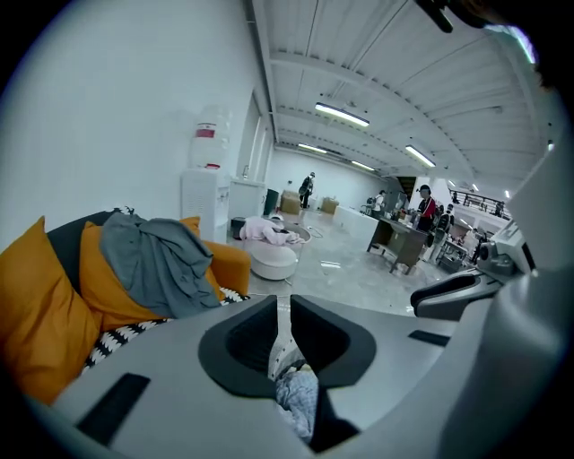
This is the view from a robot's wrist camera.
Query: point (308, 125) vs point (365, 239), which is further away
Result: Point (308, 125).
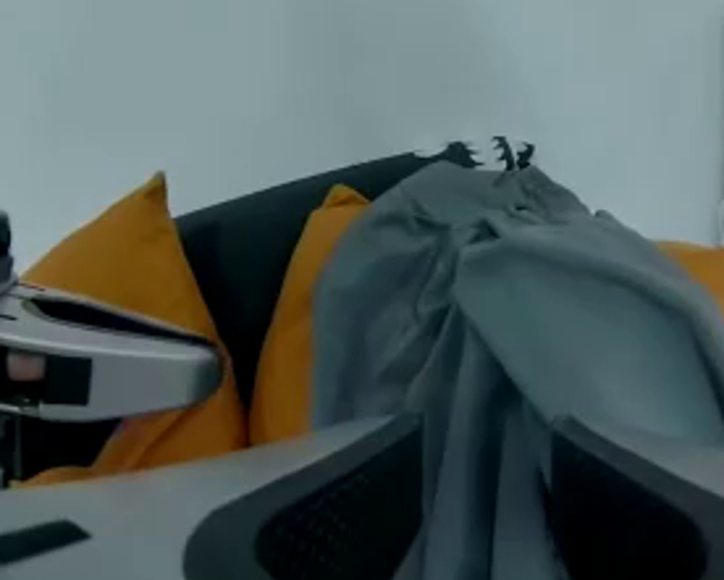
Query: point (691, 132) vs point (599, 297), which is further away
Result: Point (691, 132).
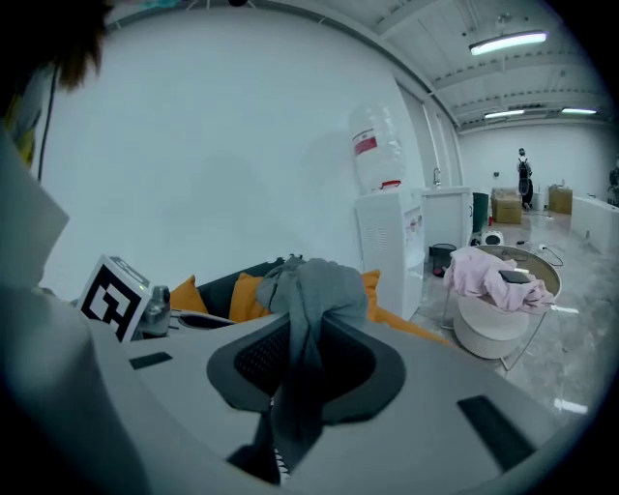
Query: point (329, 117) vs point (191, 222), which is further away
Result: Point (329, 117).
